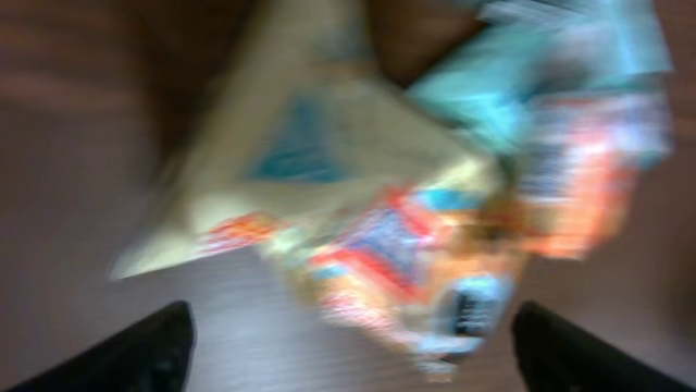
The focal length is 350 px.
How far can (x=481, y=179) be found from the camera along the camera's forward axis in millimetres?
174

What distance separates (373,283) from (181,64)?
0.404ft

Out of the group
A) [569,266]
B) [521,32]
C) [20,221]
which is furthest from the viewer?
[569,266]

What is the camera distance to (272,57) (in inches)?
6.25

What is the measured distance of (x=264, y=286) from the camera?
0.18 m

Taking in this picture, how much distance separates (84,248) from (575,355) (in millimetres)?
183

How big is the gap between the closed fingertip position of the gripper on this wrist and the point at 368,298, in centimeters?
5.5

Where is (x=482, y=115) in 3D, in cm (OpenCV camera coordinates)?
(6.4, -3.9, 16.9)

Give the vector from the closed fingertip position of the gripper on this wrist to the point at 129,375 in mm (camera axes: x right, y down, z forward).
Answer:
(-45, 4, -22)

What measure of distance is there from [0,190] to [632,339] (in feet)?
1.43

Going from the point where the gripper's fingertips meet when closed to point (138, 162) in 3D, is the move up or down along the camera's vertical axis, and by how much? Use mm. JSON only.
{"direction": "up", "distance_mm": 49}

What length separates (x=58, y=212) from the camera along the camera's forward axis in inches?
5.82

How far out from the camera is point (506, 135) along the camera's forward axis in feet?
0.56

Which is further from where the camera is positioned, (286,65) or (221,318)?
(221,318)

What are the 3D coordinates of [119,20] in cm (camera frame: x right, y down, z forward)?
(-9.2, -7.0, 13.9)

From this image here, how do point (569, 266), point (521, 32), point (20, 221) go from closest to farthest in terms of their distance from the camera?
point (20, 221) < point (521, 32) < point (569, 266)

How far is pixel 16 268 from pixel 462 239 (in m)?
0.20

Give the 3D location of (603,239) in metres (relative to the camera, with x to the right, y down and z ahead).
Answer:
(0.187, 0.031, 0.258)

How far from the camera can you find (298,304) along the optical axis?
0.19 m

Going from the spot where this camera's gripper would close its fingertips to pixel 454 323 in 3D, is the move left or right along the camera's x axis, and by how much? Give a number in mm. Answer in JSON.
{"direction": "right", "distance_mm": 52}

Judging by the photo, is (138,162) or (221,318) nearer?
(138,162)

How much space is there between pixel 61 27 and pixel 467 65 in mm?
170

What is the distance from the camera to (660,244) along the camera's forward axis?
0.28m

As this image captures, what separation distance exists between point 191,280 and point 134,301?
0.03m

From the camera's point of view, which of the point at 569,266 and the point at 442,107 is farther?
the point at 569,266

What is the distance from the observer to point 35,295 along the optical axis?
0.502 feet

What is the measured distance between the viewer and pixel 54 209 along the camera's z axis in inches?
5.80
